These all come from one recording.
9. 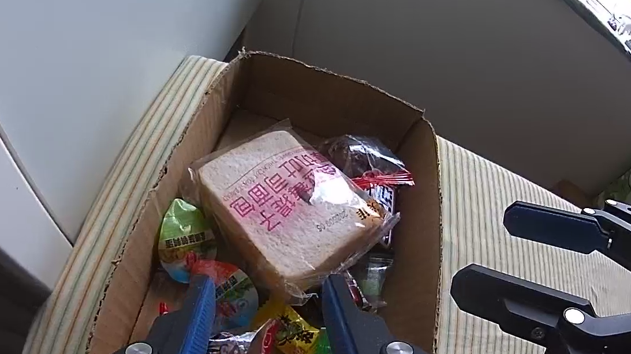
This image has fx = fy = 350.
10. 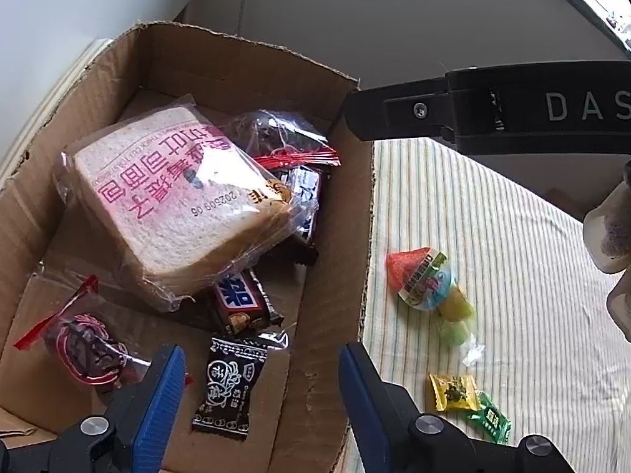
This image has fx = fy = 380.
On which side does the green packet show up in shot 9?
Left

